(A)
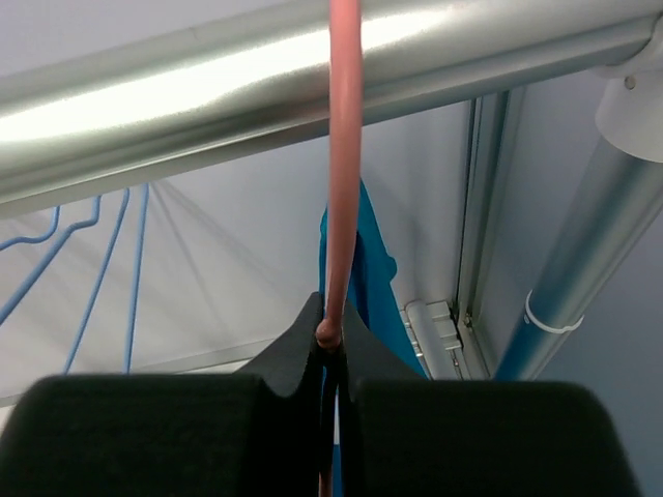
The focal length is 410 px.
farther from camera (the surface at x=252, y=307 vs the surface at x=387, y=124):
surface at x=252, y=307
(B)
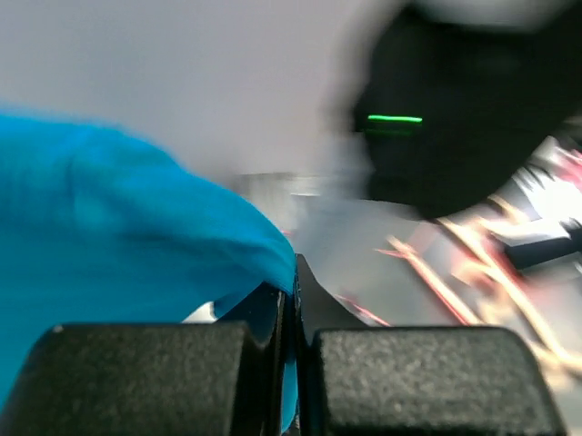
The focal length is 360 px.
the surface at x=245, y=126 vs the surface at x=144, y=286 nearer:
surface at x=144, y=286
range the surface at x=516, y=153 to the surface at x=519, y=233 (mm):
505
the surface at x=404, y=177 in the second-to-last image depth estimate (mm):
366
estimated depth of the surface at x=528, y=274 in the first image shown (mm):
357
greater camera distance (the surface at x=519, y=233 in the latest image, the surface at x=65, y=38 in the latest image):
surface at x=519, y=233 in the latest image
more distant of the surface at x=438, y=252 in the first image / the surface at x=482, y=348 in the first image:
surface at x=482, y=348 in the first image
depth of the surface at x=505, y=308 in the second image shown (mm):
486
